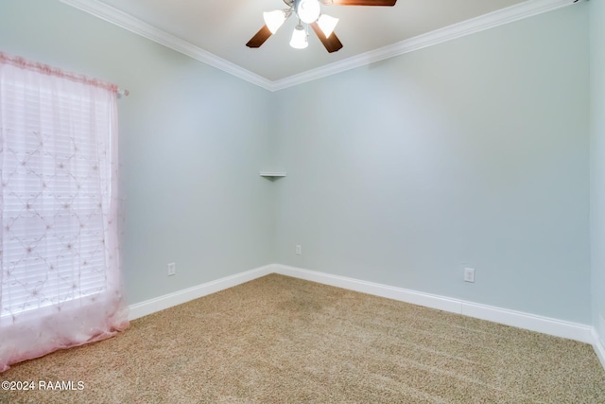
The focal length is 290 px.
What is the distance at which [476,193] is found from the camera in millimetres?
2461

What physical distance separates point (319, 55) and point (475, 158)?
1849mm

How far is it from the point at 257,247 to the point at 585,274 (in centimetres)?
307

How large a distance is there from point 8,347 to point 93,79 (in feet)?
6.16

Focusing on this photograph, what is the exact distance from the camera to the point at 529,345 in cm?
202

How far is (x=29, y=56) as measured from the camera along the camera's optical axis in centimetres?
190

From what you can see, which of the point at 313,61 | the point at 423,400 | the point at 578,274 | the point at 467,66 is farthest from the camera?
the point at 313,61

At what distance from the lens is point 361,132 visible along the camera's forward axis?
10.2 feet

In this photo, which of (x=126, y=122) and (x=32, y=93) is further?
(x=126, y=122)

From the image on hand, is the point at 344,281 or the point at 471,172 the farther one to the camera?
the point at 344,281

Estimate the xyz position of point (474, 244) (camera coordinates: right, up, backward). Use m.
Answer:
(1.49, -0.37, -2.48)

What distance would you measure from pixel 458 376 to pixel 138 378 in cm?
188

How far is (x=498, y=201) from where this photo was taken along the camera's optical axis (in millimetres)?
2369

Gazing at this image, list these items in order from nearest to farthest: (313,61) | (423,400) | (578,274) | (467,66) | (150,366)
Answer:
(423,400) < (150,366) < (578,274) < (467,66) < (313,61)

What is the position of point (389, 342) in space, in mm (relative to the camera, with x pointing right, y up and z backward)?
(633, -1019, -2062)

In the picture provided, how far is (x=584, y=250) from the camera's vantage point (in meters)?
2.07

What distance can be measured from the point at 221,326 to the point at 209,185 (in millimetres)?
1456

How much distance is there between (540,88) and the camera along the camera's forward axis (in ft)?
7.23

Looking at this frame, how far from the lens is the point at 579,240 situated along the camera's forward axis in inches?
82.0

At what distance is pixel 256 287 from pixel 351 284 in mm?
1076

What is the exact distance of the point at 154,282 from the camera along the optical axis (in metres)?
2.60

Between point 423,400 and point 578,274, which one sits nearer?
point 423,400

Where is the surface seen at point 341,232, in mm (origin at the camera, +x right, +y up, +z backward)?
(451, -348, -3277)
